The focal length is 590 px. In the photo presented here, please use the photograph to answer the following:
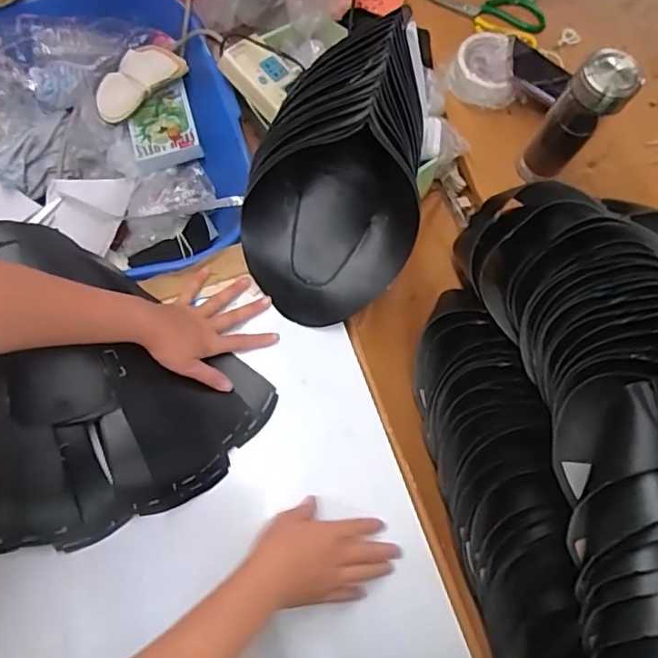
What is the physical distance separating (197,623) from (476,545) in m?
0.329

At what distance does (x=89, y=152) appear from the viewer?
796 millimetres

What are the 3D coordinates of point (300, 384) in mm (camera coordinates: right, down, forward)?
(-34, 61, 664)

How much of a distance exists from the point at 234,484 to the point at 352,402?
15.4cm

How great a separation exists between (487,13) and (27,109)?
2.394 feet

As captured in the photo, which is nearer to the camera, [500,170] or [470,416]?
[470,416]

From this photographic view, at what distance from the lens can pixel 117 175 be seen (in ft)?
2.615

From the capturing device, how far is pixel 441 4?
0.930m

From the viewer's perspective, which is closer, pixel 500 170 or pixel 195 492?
pixel 195 492

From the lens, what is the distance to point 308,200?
25.84 inches

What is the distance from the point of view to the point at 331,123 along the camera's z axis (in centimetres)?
59.8

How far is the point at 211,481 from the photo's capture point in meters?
0.614

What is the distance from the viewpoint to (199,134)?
79.3cm

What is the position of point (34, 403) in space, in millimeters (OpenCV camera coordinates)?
(-279, 69, 545)

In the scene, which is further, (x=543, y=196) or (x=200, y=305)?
(x=543, y=196)

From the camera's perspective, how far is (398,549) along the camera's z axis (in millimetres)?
625

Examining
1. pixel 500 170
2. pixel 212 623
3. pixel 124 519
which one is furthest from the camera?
pixel 500 170

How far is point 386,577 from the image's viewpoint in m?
0.617

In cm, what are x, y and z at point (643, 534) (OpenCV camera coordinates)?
(25.6, 16.7, 51.7)

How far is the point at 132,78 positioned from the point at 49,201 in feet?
0.683

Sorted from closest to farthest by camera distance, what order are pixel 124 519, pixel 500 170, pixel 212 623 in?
pixel 212 623 → pixel 124 519 → pixel 500 170

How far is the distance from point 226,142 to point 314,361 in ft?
1.073

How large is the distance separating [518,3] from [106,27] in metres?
0.653
